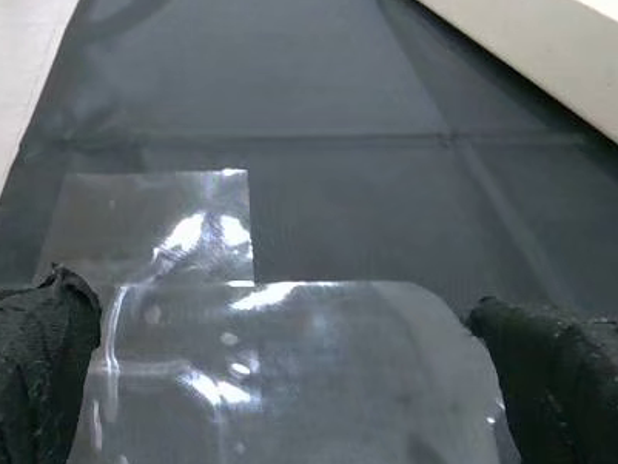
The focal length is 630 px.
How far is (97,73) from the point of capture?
25.0cm

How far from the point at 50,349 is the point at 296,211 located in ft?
0.385

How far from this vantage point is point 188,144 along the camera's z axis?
21.5 centimetres

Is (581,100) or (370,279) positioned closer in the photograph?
(370,279)

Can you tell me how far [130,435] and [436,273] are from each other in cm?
9.1

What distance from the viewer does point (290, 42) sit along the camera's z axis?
280mm

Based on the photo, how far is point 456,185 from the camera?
20.6cm

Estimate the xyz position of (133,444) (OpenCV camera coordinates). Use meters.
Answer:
(-0.036, 0.044, 0.126)

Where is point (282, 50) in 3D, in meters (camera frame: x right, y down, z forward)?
(-0.012, -0.080, 0.275)

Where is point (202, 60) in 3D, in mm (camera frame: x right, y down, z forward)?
(-45, -73, 263)

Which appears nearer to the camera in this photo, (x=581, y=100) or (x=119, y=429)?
(x=119, y=429)

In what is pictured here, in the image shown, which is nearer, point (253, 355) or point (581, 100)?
point (253, 355)

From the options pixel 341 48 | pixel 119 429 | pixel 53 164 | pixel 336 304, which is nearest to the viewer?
pixel 119 429

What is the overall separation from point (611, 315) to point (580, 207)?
0.045 m

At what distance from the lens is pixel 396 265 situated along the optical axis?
17.4cm

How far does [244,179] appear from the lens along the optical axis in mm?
202

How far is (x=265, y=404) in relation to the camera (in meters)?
0.136

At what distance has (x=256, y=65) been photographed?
26.3 centimetres

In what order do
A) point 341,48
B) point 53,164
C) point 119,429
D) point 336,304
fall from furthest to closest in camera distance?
point 341,48 > point 53,164 > point 336,304 > point 119,429

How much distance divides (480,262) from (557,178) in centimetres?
5.5

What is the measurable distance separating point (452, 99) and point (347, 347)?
13.4 cm

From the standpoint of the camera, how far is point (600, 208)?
0.660 feet

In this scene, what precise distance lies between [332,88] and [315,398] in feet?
0.481
